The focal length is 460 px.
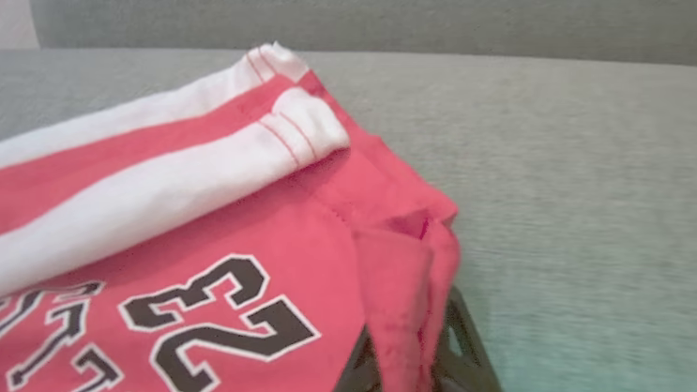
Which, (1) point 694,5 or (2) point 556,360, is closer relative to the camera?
(2) point 556,360

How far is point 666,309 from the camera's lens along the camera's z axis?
0.104 m

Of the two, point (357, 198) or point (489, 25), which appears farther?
point (489, 25)

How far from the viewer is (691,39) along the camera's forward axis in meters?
0.281

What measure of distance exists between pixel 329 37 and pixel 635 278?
0.256 metres

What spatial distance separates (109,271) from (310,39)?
0.226 metres

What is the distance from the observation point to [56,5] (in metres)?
0.351

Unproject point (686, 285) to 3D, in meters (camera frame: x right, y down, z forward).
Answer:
(0.087, 0.022, 0.107)

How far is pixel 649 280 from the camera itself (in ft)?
0.359

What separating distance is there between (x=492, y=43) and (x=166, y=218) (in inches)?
9.52

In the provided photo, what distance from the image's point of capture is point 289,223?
13.7 centimetres

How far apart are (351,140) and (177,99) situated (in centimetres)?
6.9

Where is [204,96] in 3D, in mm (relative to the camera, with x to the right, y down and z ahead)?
(-51, -35, 182)

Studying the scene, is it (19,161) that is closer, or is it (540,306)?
(540,306)

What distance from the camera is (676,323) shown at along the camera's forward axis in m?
0.102

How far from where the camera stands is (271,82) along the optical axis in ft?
0.595

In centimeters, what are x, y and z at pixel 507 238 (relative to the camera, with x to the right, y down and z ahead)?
(4.4, 1.1, 12.3)

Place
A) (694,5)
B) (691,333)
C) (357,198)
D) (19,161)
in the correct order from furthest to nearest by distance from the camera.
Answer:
(694,5) → (19,161) → (357,198) → (691,333)

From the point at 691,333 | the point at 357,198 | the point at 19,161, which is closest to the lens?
the point at 691,333

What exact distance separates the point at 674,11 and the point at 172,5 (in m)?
0.317

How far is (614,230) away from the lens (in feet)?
0.394

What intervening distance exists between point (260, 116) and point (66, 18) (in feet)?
0.853

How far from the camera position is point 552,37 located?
0.968ft
